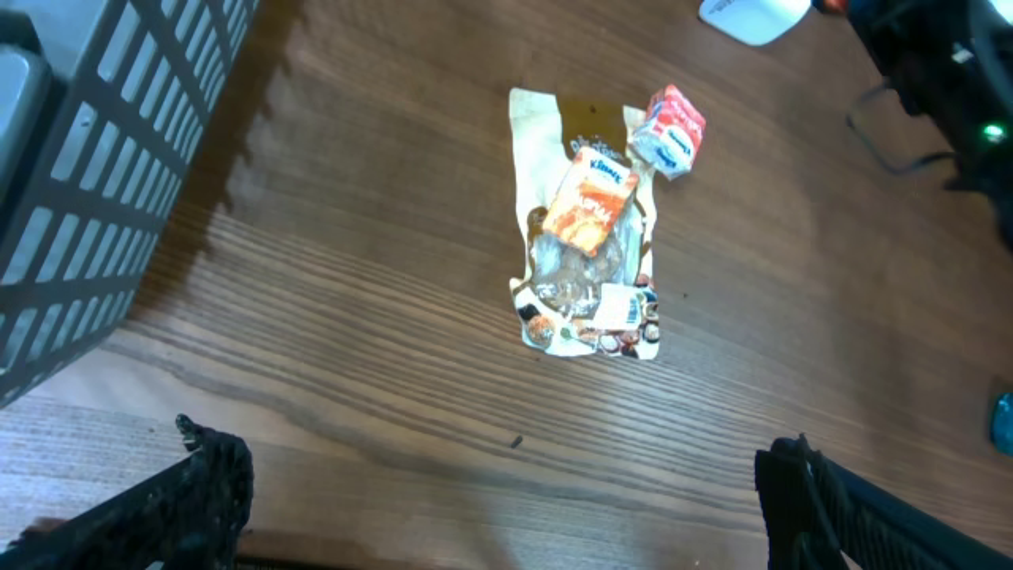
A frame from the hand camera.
Operator: Give me the depth of the packet at column 586, row 298.
Options: 6.0 cm | 43.4 cm | 11.6 cm | 22.4 cm
Robot: 43.4 cm
Operator: Guess the length of the packet at column 586, row 298.
Options: 227.2 cm | 104.7 cm | 48.3 cm | 22.2 cm
Robot: 22.2 cm
